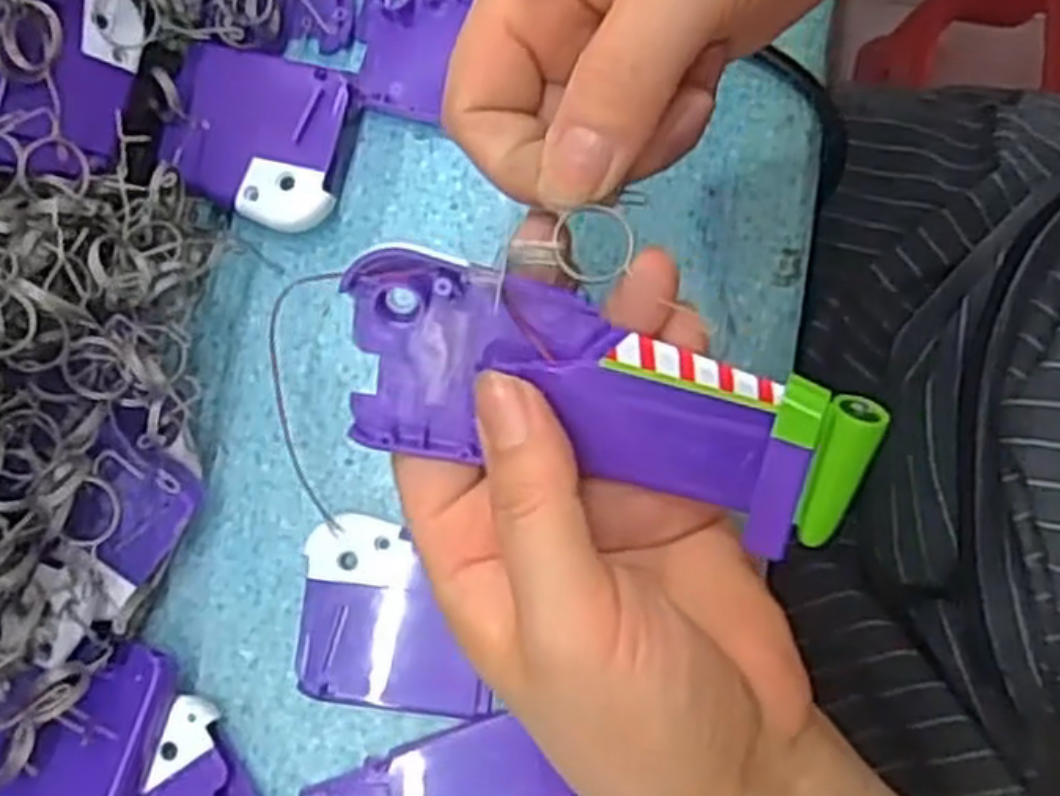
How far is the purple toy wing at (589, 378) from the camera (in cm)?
25.4
